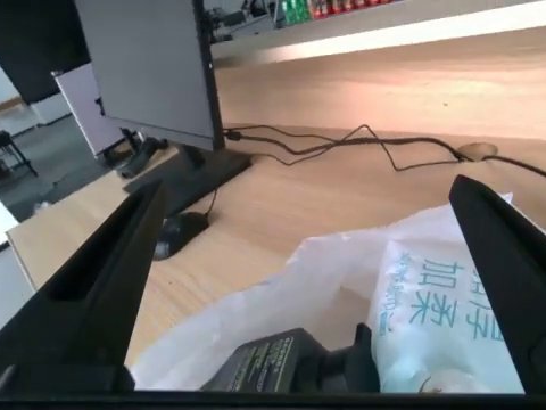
**Question:** Need depth of the pack near x=445, y=319 from the camera.
**Answer:** 0.204 m.

**Question:** Need depth of the dark bottle near x=274, y=365 from the camera.
**Answer:** 0.202 m.

**Question:** Need depth of the surface at x=468, y=103 from the camera.
**Answer:** 0.472 m.

**Question:** Need depth of the surface at x=46, y=249 from the camera.
**Answer:** 0.643 m.

